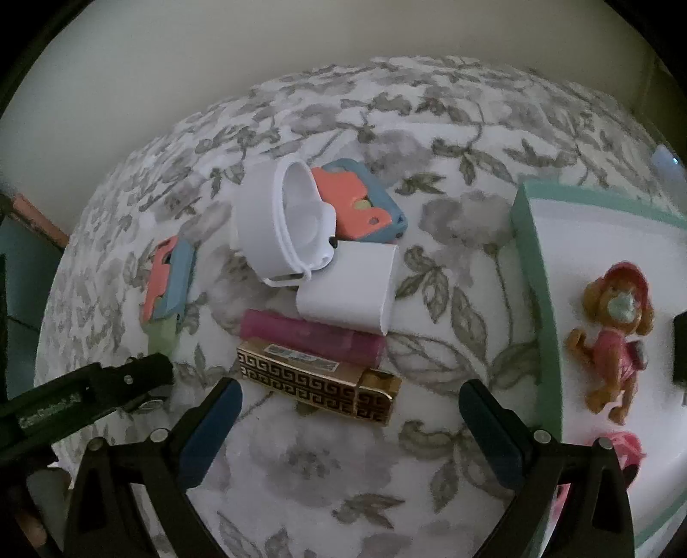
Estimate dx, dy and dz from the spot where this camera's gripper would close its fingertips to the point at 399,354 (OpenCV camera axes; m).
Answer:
(0.025, -0.010, 0.001)

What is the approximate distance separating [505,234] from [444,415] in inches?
4.41

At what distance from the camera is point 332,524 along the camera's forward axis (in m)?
0.103

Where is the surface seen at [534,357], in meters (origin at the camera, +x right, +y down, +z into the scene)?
(0.098, 0.029, 0.111)

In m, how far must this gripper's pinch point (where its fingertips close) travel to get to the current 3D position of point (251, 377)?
0.052

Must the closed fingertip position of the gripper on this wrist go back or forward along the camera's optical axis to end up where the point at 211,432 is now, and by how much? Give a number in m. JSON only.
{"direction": "back", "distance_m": 0.054}

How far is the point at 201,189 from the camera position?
219 mm

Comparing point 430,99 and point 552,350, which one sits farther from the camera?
point 430,99

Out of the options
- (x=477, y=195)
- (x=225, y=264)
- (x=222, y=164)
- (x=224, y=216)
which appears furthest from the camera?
(x=222, y=164)

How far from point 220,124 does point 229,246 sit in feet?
0.848

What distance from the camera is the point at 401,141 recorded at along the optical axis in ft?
0.568

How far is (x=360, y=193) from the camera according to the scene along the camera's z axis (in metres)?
0.147

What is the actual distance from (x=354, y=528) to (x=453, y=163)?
0.241m

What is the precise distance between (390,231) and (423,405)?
0.305 feet

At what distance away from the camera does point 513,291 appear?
126mm

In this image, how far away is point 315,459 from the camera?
119mm

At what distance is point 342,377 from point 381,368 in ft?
0.085

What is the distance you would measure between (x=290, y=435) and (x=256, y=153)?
0.236 meters

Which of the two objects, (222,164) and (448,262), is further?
(222,164)

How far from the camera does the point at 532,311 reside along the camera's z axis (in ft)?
0.390

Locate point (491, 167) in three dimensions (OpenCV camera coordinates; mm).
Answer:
(107, -101, 157)

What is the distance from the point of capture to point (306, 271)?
112 mm

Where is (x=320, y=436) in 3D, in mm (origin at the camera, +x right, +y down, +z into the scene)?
(-14, 69, 123)

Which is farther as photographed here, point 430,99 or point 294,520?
point 430,99

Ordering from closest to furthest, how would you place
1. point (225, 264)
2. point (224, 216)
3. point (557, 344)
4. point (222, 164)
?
point (557, 344)
point (225, 264)
point (224, 216)
point (222, 164)

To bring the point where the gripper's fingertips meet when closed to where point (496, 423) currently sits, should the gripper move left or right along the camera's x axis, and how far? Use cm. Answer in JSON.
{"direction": "right", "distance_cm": 5.0}

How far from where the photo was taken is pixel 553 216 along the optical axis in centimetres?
12.8
